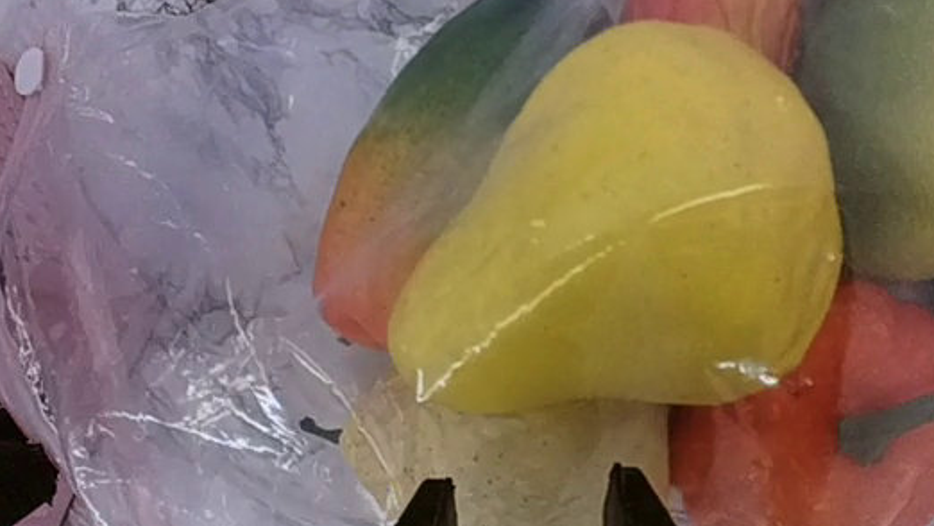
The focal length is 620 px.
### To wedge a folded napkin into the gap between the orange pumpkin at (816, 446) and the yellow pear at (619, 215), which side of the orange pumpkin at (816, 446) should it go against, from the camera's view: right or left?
left

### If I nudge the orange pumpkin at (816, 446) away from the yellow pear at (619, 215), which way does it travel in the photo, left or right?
right

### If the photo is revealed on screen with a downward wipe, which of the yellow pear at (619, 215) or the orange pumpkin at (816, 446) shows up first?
the yellow pear

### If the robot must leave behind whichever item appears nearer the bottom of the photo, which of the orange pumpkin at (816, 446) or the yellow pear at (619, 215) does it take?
the yellow pear

